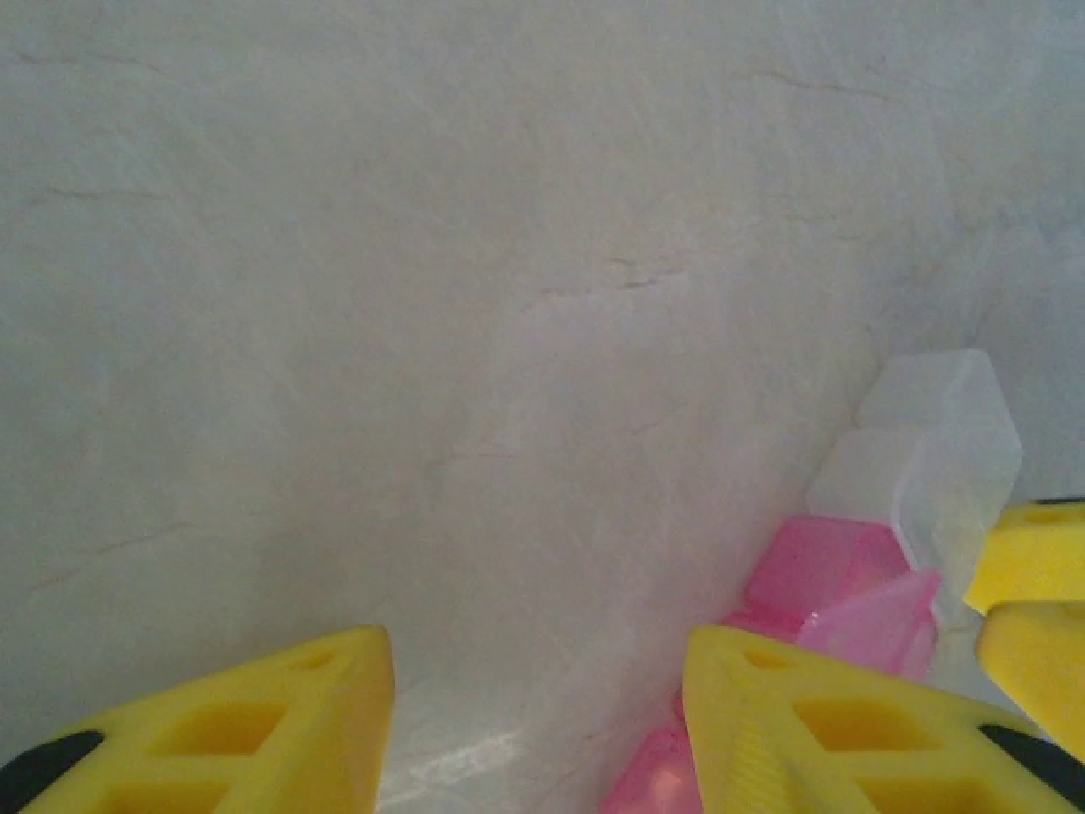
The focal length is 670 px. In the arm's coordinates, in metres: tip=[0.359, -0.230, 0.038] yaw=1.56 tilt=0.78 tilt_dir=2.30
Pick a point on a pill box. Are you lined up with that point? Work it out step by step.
Pill box: pixel (829, 585)
Where the gripper would land if lowered vertically: (471, 630)
Offset right in the picture ≈ 0.069 m
Offset up in the picture ≈ 0.002 m
Picture right, in the arm's axes = (cos(yaw), sin(yaw)) = (cos(1.56), sin(1.56)) = (0.011, 1.000)
Picture up, in the arm's axes = (-sin(yaw), cos(yaw)) = (-1.000, 0.011)
Move = offset right · picture right + offset up · picture up = 0.069 · (0.011, 1.000) + 0.002 · (-1.000, 0.011) = (-0.001, 0.069) m
New position = tip + move = (0.359, -0.230) + (-0.001, 0.069) = (0.358, -0.161) m
Distance to move = √((-0.001)² + 0.069²) = 0.069 m
Lined up (within 0.02 m)? 0.069 ≥ 0.02, so no
